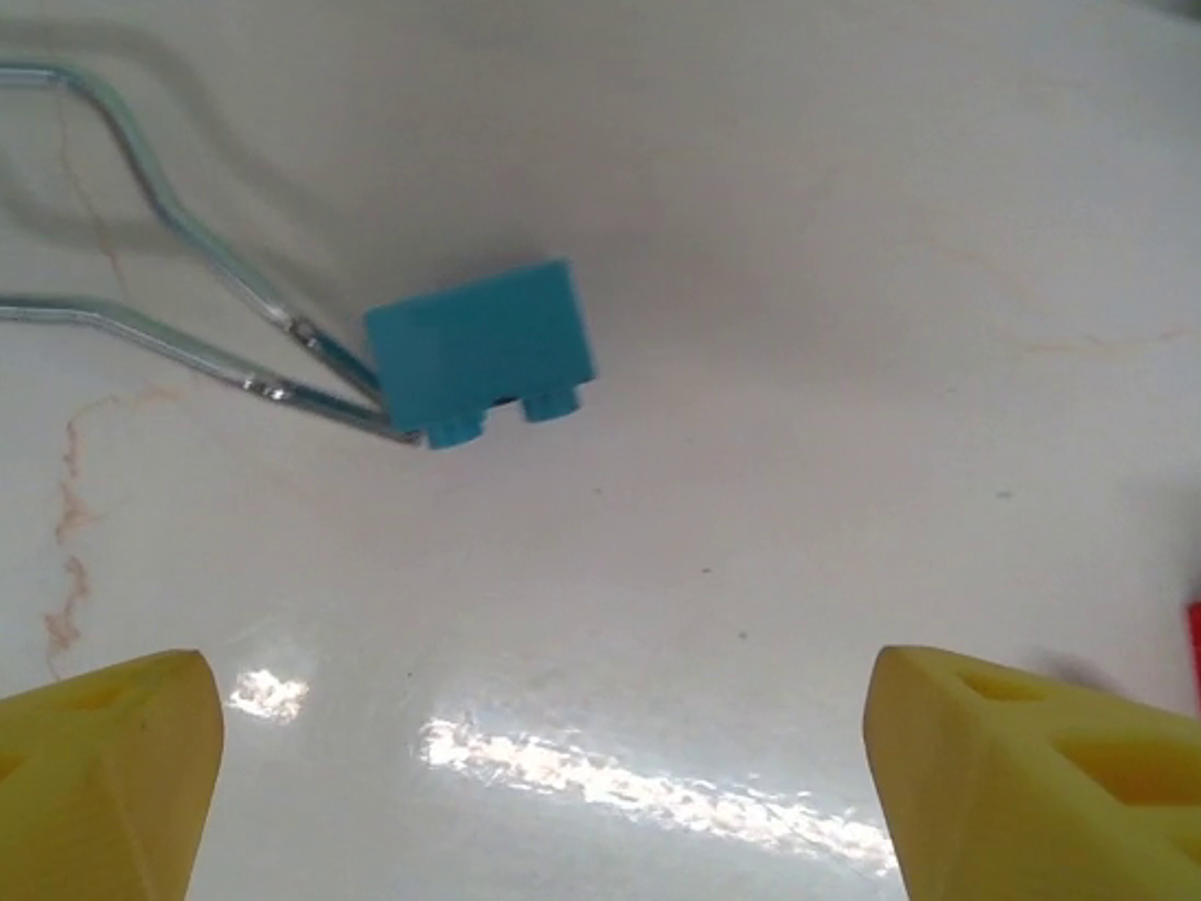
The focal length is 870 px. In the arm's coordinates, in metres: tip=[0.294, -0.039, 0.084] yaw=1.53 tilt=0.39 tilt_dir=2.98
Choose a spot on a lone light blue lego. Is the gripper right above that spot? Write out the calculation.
Lone light blue lego: pixel (478, 354)
Spot straight below the gripper: (521, 535)
Error right in the image ≈ -0.007 m
Error up in the image ≈ 0.036 m
Image right, in the arm's axes = (cos(yaw), sin(yaw)) = (cos(1.53), sin(1.53)) = (0.041, 0.999)
Image up, in the arm's axes = (-sin(yaw), cos(yaw)) = (-0.999, 0.041)
Move = error right × image right + error up × image up = -0.007 × (0.041, 0.999) + 0.036 × (-0.999, 0.041) = (-0.036, -0.006) m
Target = tip + move = (0.294, -0.039) + (-0.036, -0.006) = (0.258, -0.045) m
Distance to move = √((-0.036)² + (-0.006)²) = 0.036 m
Lined up (within 0.02 m)? 0.036 ≥ 0.02, so no
